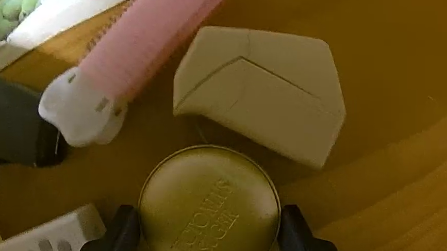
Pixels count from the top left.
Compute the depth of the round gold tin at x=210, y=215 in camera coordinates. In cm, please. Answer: It's roughly 10.8 cm from the lens.
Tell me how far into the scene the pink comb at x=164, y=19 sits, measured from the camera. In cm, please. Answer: 10.6 cm from the camera.
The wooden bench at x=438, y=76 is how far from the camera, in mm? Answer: 122 mm or so.
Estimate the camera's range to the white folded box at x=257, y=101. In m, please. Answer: Looks like 0.102 m.
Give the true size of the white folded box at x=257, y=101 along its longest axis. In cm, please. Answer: close to 5.9 cm
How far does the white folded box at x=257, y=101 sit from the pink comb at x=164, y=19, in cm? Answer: Looks like 4.3 cm.
